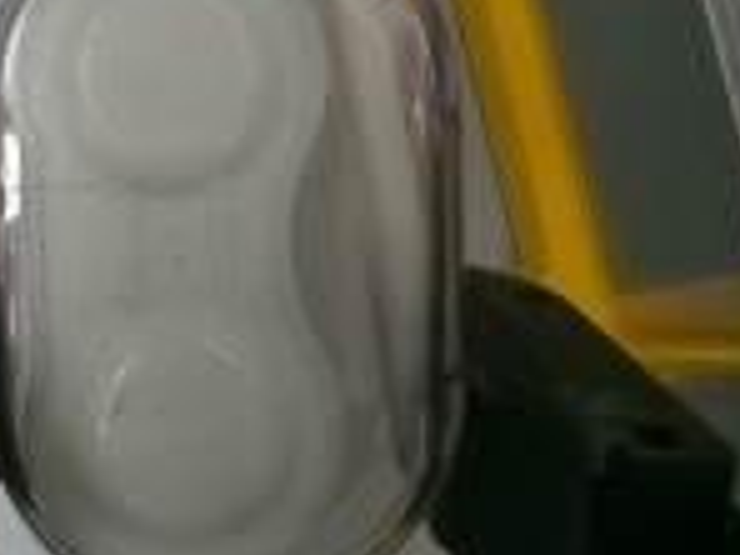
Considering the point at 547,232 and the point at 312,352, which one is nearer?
the point at 312,352

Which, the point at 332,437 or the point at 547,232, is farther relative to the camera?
the point at 547,232

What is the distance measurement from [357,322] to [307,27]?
0.020 m

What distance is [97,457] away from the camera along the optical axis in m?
0.072

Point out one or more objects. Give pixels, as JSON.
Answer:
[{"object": "clear oval case", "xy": [212, 242]}]

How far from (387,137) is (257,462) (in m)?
0.024

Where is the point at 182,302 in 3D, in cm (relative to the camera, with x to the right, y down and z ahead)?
(-1.3, 0.2, 7.3)

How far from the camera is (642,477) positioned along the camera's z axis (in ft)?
0.239

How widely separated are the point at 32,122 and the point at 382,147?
0.024m

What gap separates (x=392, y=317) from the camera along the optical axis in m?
0.079

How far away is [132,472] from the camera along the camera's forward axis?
7.2cm

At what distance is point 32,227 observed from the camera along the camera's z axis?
0.072m

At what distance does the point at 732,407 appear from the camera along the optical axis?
0.226m

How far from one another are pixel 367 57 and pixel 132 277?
0.022m

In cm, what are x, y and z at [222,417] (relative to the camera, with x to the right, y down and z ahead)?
(-1.0, 1.0, 7.4)

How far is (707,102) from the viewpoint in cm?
21.4

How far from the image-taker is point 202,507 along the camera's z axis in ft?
0.241
